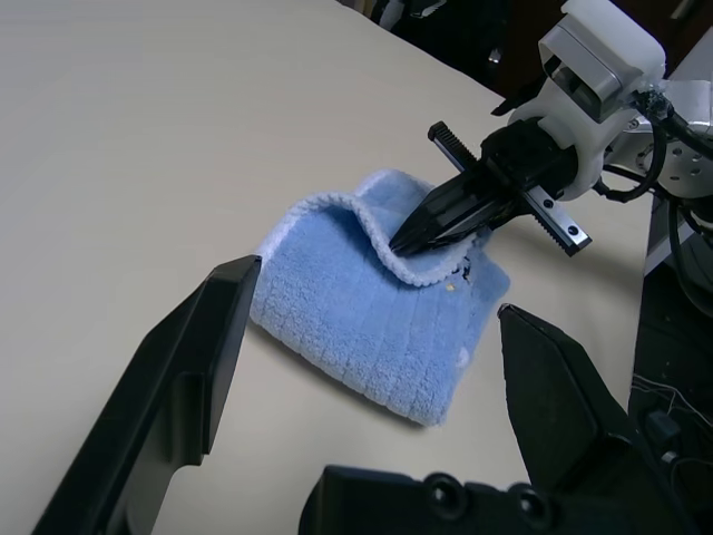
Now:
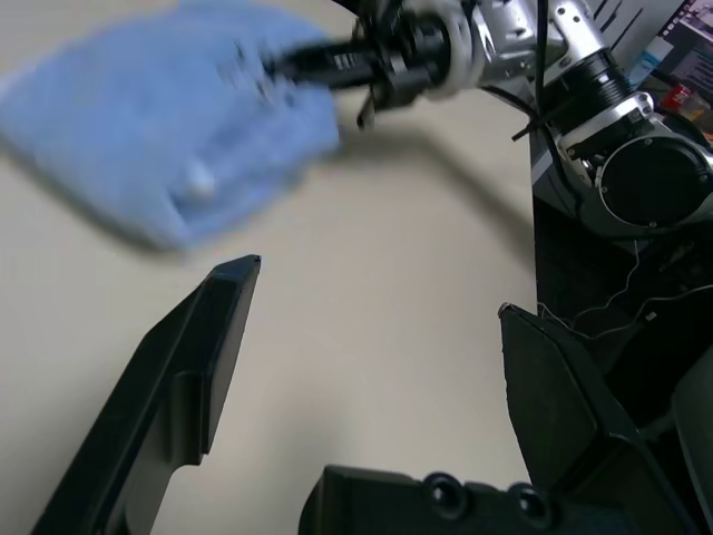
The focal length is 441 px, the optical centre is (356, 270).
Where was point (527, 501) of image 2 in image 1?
on the gripper
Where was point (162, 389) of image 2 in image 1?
on the gripper
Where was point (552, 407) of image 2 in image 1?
on the gripper
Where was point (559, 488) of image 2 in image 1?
on the gripper
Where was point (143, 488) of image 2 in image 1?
on the gripper
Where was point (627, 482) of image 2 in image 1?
on the gripper
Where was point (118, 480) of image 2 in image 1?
on the gripper
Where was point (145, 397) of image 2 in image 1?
on the gripper
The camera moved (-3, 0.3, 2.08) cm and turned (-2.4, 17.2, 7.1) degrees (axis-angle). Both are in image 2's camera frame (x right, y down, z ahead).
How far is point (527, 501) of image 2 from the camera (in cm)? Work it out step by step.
Same point in image 1: it moves with the camera, so can't triangulate
Depth by eye ≈ 6.2 cm
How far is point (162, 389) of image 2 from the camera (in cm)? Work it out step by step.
Same point in image 1: it moves with the camera, so can't triangulate
Depth by eye ≈ 7.2 cm
